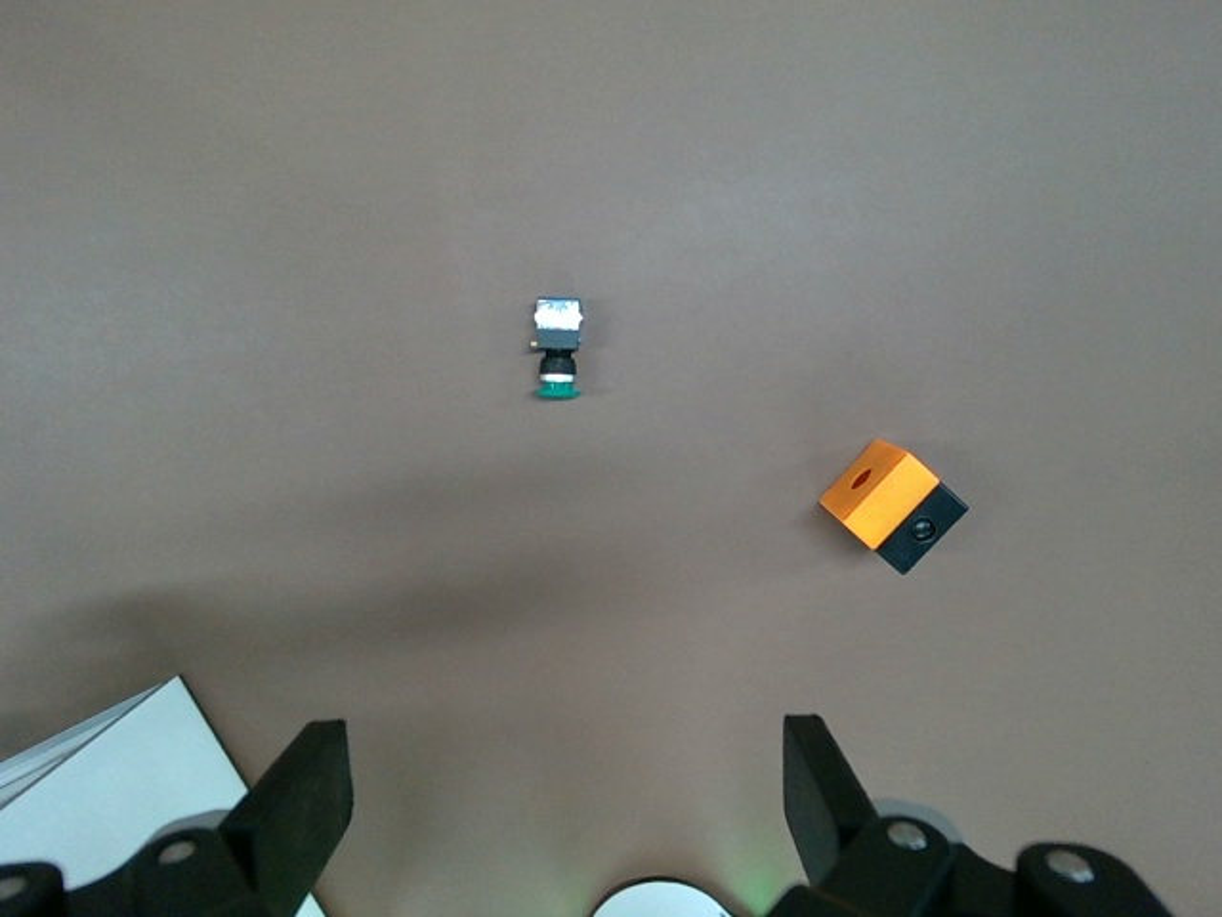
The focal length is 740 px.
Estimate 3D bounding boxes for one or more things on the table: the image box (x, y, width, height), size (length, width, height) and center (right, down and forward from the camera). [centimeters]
1. orange and black block: [819, 439, 149, 134]; [7.1, 7.1, 7.6]; [21.6, 3.2, 58.4] cm

